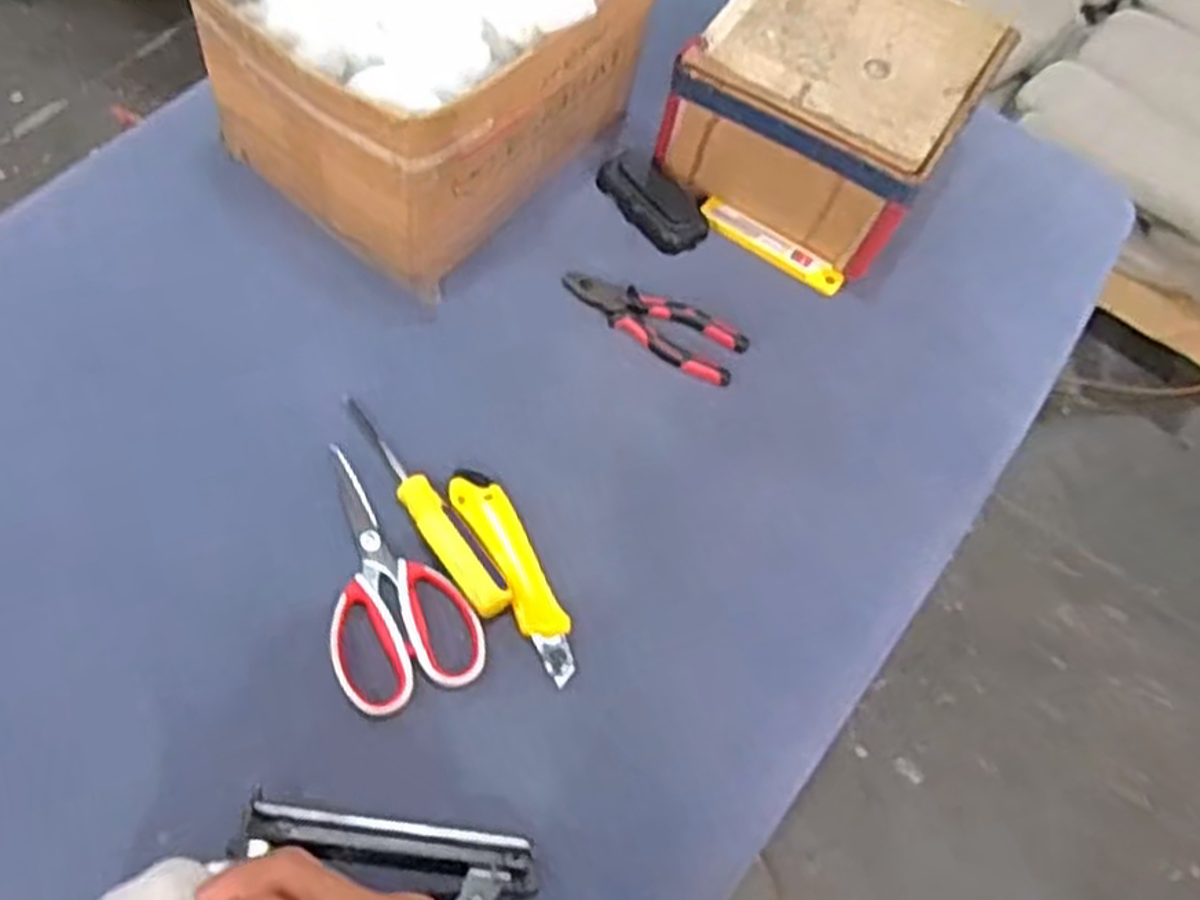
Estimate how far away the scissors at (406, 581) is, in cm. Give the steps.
Edges: (331, 454), (487, 642)
True size parallel to the image plane ~ 17.2 cm
Size in the image = sqrt((487 - 331)**2 + (642 - 454)**2) = 244 px
Focal length ~ 970 px
Depth = focal length * true size / size in the image = 970 * 17.2 / 244 = 68.4 cm
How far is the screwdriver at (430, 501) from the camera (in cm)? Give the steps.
Edges: (347, 400), (500, 615)
True size parallel to the image plane ~ 19.2 cm
Size in the image = sqrt((500 - 347)**2 + (615 - 400)**2) = 264 px
Depth = focal length * true size / size in the image = 970 * 19.2 / 264 = 70.5 cm
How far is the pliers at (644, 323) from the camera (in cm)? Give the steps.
Edges: (562, 284), (731, 373)
True size parallel to the image plane ~ 15.7 cm
Size in the image = sqrt((731 - 562)**2 + (373 - 284)**2) = 191 px
Depth = focal length * true size / size in the image = 970 * 15.7 / 191 = 79.7 cm
